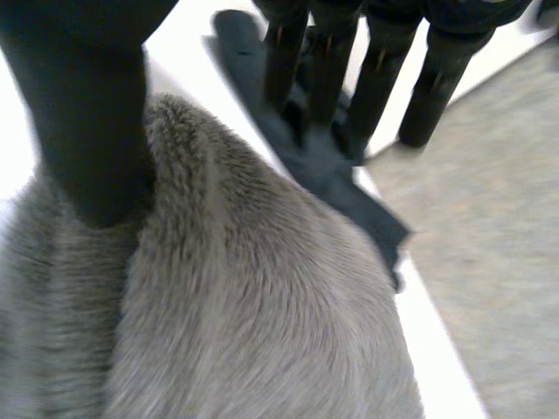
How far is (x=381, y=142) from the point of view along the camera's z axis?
2.922 ft

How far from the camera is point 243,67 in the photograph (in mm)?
434

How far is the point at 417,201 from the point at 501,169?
174mm

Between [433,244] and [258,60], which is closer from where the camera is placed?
[258,60]

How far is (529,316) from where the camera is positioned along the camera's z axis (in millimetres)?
563

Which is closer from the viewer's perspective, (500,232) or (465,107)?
(500,232)

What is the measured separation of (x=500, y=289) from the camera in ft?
1.989

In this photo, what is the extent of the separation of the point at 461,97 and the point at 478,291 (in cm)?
46.4

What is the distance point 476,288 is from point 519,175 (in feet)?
0.778

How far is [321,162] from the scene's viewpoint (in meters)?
0.471

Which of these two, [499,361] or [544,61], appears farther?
[544,61]

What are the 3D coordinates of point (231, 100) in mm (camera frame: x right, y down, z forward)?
(-54, -128, 415)

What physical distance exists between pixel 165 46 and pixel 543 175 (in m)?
0.682

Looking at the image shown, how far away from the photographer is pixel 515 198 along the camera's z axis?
2.134 feet

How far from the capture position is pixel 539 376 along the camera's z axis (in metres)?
0.526

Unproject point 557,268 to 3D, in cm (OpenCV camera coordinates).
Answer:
(46.6, 10.2, 56.5)

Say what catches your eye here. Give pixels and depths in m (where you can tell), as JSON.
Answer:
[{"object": "dark cloth", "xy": [331, 167], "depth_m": 0.494}, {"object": "grey cloth", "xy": [244, 313]}]

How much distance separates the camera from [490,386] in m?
0.559
